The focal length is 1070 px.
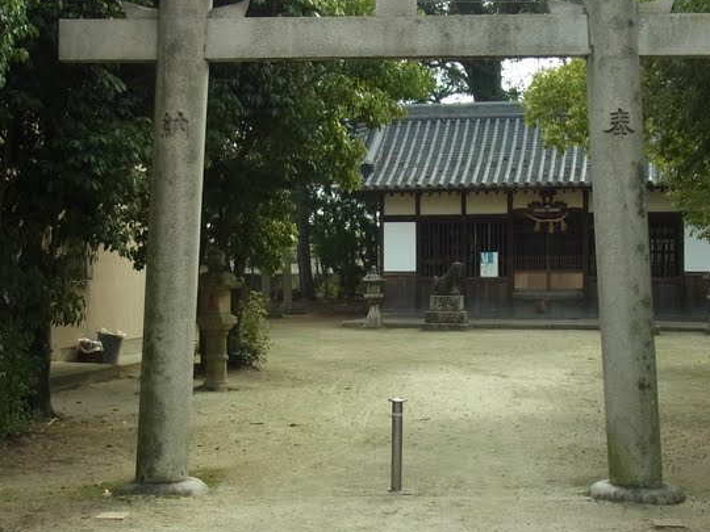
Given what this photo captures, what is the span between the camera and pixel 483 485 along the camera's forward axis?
8773 millimetres

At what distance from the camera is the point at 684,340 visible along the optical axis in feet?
76.8

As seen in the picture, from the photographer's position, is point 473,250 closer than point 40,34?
No

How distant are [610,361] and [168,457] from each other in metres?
3.40

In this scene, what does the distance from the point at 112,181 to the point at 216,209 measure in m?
5.54

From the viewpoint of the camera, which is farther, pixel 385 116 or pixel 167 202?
pixel 385 116

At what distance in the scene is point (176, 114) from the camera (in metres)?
8.03

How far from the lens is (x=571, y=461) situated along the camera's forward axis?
9.77m

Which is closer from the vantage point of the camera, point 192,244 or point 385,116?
point 192,244

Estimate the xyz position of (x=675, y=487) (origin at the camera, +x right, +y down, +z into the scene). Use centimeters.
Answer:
(241, 167, 808)

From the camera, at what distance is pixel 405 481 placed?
8.92 m

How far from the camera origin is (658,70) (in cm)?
1297

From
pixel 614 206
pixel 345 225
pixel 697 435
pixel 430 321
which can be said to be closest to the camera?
pixel 614 206

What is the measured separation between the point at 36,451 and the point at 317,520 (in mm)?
3913

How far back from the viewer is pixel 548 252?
96.3 ft

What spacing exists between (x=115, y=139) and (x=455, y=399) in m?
6.40

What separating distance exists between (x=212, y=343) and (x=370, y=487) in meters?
6.68

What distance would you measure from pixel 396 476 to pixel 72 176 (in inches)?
153

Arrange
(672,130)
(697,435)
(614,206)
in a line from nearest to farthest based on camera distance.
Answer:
(614,206) < (697,435) < (672,130)

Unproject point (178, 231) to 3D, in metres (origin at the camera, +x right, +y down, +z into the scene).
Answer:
(-1.33, -0.26, 8.00)

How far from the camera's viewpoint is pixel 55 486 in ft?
28.5

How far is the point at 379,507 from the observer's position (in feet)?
26.0

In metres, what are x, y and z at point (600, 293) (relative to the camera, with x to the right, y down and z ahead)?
(1.85, 0.21, 8.07)
